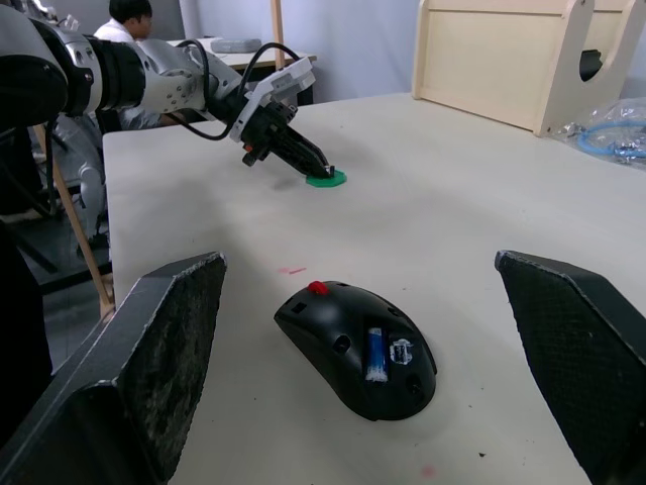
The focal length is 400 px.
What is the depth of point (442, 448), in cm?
18.8
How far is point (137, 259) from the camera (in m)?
0.334
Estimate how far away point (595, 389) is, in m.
0.067
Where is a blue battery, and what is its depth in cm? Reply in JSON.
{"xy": [375, 354], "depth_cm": 20.8}
